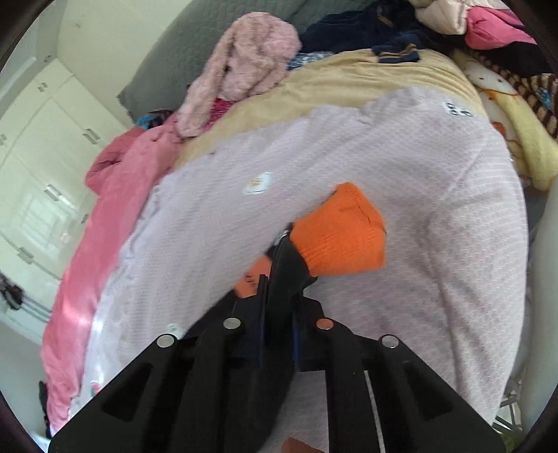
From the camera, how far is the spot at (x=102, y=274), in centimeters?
34.9

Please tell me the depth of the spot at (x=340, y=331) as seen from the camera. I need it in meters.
0.072

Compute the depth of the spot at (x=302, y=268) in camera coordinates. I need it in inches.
4.1

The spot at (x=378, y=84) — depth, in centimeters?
22.1

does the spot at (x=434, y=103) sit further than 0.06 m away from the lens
Yep.

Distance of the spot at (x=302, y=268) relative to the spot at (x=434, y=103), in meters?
0.195

